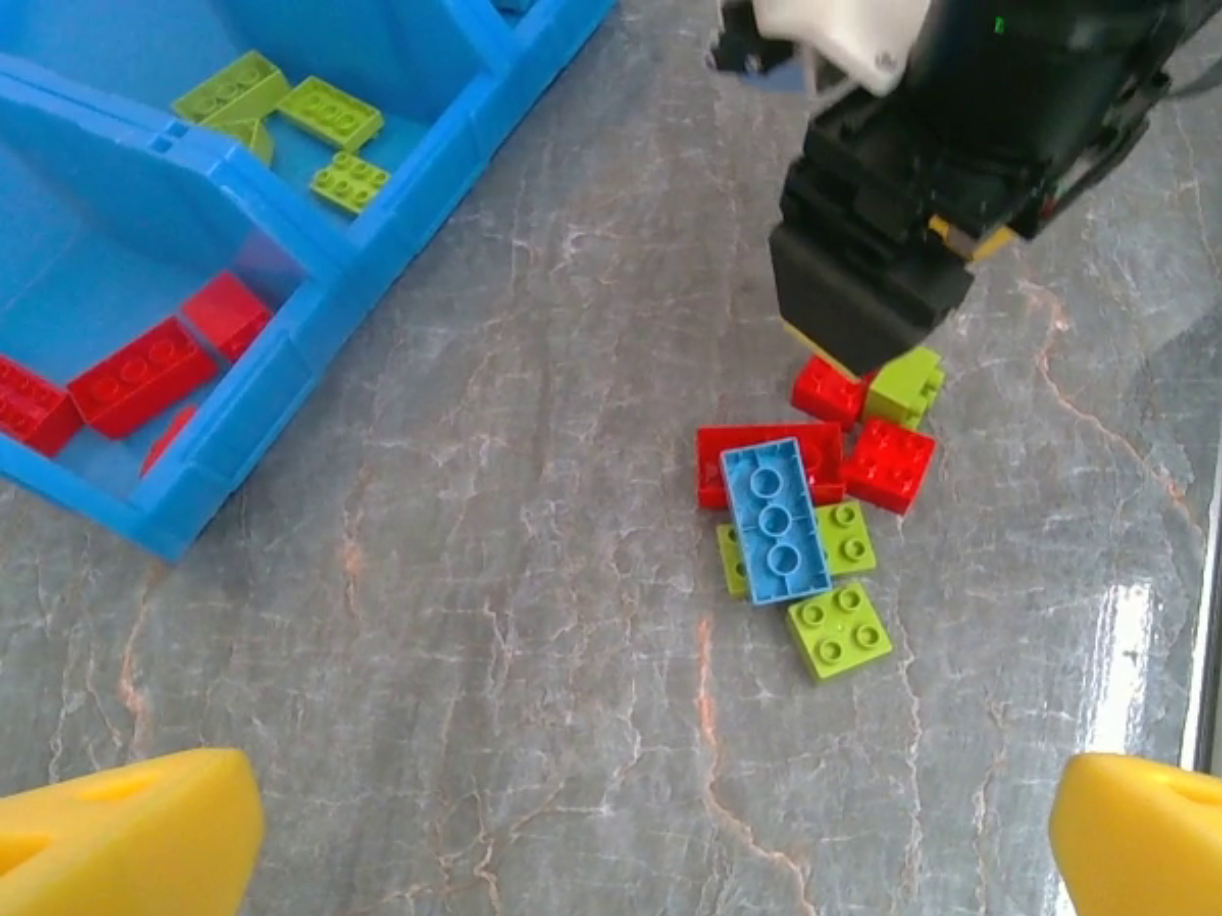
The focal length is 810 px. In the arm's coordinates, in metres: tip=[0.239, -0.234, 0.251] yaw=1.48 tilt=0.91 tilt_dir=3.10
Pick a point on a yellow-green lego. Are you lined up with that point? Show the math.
Yellow-green lego: at (837, 627)
Spot straight below the gripper: (703, 856)
Gap right in the image ≈ 0.057 m
Gap up in the image ≈ 0.083 m
Image right, in the arm's axes = (cos(yaw), sin(yaw)) = (cos(1.48), sin(1.48)) = (0.091, 0.996)
Image up, in the arm's axes = (-sin(yaw), cos(yaw)) = (-0.996, 0.091)
Move = gap right · image right + gap up · image up = 0.057 · (0.091, 0.996) + 0.083 · (-0.996, 0.091) = (-0.077, 0.064) m
Target = tip + move = (0.239, -0.234) + (-0.077, 0.064) = (0.162, -0.170) m
Length of the move = √((-0.077)² + 0.064²) = 0.100 m
Lined up (within 0.02 m)? 0.100 ≥ 0.02, so no
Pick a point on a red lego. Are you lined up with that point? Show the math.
Red lego: at (137, 382)
Spot straight below the gripper: (703, 856)
Gap right in the image ≈ -0.278 m
Gap up in the image ≈ 0.219 m
Image right, in the arm's axes = (cos(yaw), sin(yaw)) = (cos(1.48), sin(1.48)) = (0.091, 0.996)
Image up, in the arm's axes = (-sin(yaw), cos(yaw)) = (-0.996, 0.091)
Move = gap right · image right + gap up · image up = -0.278 · (0.091, 0.996) + 0.219 · (-0.996, 0.091) = (-0.243, -0.257) m
Target = tip + move = (0.239, -0.234) + (-0.243, -0.257) = (-0.004, -0.491) m
Length of the move = √((-0.243)² + (-0.257)²) = 0.354 m
Lined up (within 0.02 m)? 0.354 ≥ 0.02, so no
